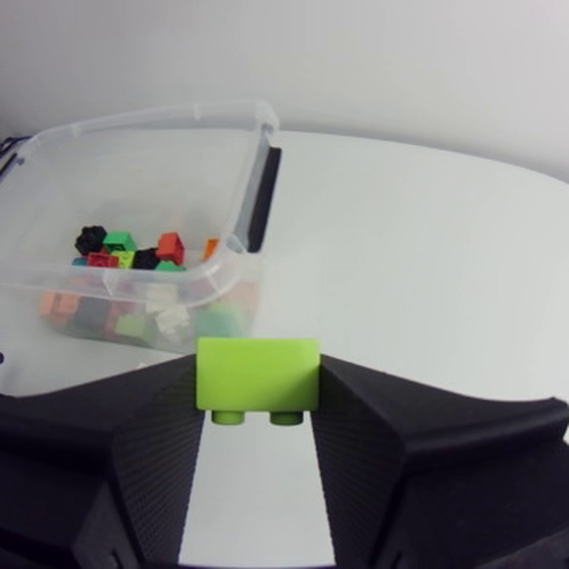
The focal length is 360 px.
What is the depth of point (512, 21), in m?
0.288
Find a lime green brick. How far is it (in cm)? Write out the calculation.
Pixel: (256, 367)
Opposite edges: (256, 411), (258, 338)
Size in the image = sqrt((258 - 256)^2 + (411 - 338)^2) = 73 px
True size ≈ 1.9 cm
Depth = focal length * true size / size in the image = 360 * 1.9 / 73 = 9.4 cm
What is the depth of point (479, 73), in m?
0.371
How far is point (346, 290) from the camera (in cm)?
36.3
